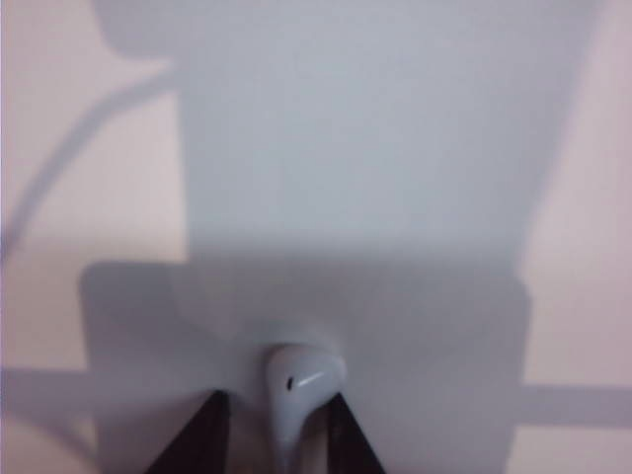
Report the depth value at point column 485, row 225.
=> 0.095 metres
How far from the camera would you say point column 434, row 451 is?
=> 0.109 metres
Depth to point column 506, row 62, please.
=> 0.087 metres
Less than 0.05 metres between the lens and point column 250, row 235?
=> No
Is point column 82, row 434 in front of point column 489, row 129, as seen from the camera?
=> No
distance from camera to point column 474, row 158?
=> 0.092 metres
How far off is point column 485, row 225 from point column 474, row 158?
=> 0.014 metres
